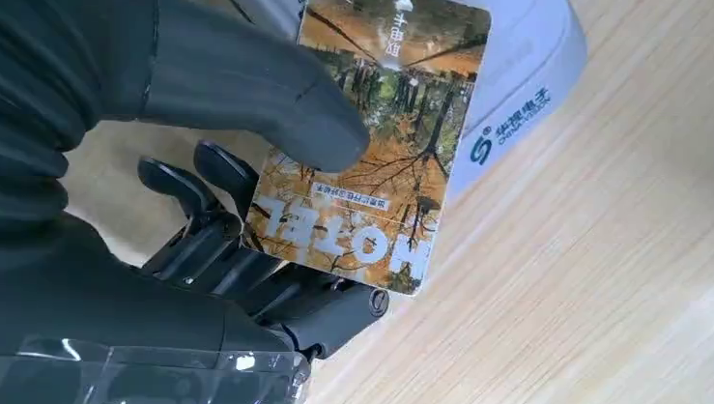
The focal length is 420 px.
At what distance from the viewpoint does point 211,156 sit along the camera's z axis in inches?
5.25

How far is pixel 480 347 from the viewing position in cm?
21.4

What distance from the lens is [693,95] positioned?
19.2 cm

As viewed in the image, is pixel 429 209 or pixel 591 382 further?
pixel 591 382

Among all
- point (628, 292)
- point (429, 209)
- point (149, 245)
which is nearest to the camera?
point (429, 209)

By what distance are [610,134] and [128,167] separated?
0.669 ft

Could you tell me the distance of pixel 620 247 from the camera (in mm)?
214

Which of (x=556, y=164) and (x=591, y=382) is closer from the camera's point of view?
(x=556, y=164)

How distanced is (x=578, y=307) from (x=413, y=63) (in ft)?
0.57

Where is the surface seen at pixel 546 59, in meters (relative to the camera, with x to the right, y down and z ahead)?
(0.068, -0.051, 0.150)

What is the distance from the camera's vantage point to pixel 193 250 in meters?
0.14

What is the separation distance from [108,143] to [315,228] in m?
0.09

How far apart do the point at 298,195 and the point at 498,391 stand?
0.18m

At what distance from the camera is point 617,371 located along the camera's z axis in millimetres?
249

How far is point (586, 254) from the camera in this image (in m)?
0.21

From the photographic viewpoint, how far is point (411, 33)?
12.0 cm

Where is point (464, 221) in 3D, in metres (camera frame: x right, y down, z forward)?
(0.047, 0.009, 0.182)
